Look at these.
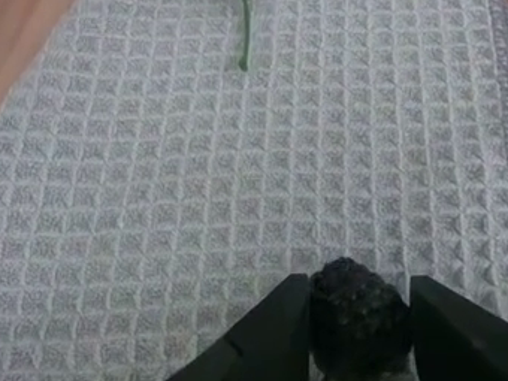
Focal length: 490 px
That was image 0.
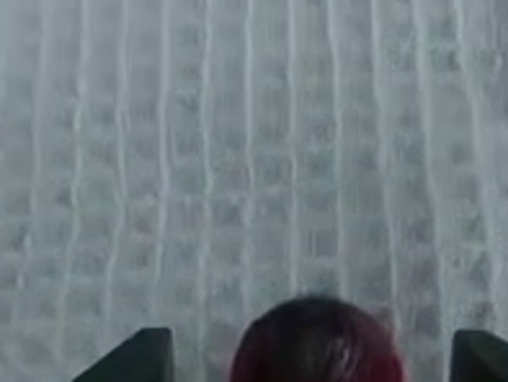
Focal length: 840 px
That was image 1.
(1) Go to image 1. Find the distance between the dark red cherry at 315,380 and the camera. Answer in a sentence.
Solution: Relative to the camera, the dark red cherry at 315,380 sits at a depth of 4.3 inches.
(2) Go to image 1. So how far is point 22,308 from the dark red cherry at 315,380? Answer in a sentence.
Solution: Measured in 3D, the distance from point 22,308 to the dark red cherry at 315,380 is 1.9 inches.
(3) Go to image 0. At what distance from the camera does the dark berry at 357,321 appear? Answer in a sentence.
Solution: Seen from the camera, the dark berry at 357,321 lies at a depth of 3.7 inches.
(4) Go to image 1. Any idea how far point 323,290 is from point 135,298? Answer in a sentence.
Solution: A straight line from point 323,290 to point 135,298 would be 1.1 inches long.
